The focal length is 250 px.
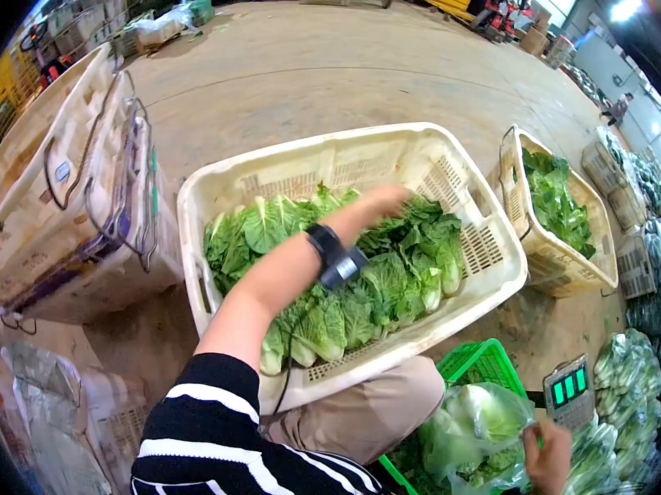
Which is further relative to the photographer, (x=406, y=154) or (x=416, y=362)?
(x=406, y=154)

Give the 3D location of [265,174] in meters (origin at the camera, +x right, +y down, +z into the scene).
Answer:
(-0.146, -0.166, 0.545)

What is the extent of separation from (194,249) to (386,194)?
0.35m

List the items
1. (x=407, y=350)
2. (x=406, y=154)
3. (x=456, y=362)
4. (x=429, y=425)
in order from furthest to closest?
(x=406, y=154)
(x=456, y=362)
(x=429, y=425)
(x=407, y=350)

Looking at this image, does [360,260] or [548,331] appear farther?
[548,331]

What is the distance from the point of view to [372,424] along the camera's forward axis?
0.32m

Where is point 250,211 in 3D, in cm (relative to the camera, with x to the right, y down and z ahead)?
(-17.7, -8.0, 53.8)

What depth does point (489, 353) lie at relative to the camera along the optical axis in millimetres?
525

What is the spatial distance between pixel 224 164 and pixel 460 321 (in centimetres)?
54.9

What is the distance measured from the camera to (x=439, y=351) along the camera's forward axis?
0.73m

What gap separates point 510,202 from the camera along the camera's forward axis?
0.64 meters

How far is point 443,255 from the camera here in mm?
645

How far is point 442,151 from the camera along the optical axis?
0.61 m

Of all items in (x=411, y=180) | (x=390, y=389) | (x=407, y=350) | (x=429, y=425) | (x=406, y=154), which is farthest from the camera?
(x=411, y=180)

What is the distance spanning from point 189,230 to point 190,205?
55 mm

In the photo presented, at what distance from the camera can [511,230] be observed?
0.48 metres

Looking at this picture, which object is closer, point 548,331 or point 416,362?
point 416,362

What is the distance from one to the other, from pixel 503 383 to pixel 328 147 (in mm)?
810

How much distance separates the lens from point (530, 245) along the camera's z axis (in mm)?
582

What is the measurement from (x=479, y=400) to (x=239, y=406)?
1.767ft

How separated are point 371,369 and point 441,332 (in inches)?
5.50

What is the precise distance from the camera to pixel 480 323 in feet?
2.60

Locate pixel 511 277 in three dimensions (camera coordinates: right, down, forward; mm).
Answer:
(429, 72, 489)
